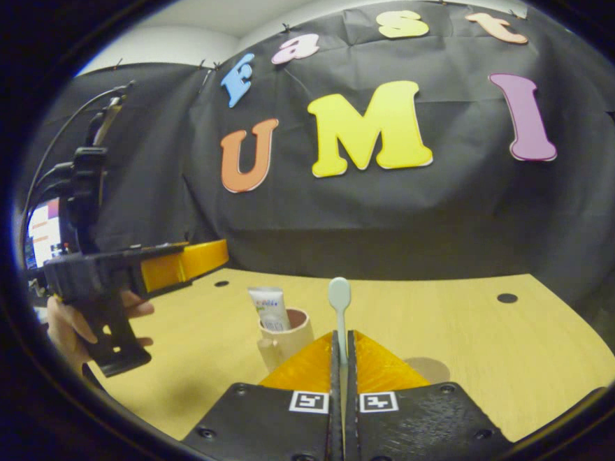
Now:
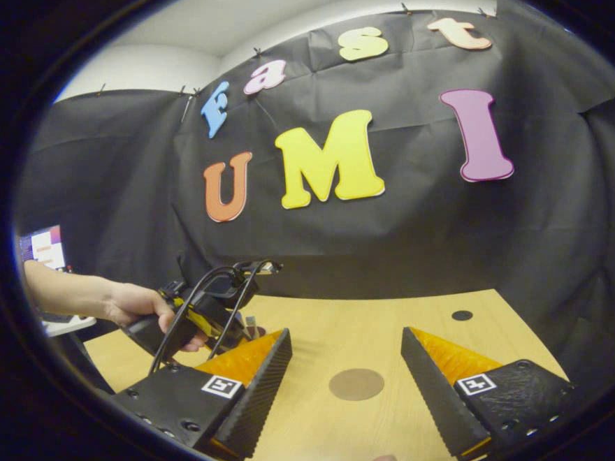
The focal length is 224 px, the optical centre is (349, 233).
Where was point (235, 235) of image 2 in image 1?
[254, 206]
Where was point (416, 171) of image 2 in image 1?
[466, 144]
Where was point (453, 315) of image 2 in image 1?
[499, 298]
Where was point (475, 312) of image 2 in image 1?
[519, 295]
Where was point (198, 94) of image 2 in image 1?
[217, 68]
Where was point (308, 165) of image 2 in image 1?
[346, 131]
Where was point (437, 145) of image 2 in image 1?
[486, 121]
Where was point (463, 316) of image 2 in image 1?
[509, 299]
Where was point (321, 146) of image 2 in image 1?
[361, 112]
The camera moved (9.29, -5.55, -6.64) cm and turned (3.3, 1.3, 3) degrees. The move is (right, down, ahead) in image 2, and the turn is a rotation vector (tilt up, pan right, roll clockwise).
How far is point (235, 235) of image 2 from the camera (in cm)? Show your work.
In image 1: (254, 206)
Lens distortion: too large to triangulate
Depth by eye ≈ 83.4 cm
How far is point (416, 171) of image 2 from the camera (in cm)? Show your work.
In image 1: (466, 144)
Lens distortion: too large to triangulate
Depth by eye ≈ 56.5 cm
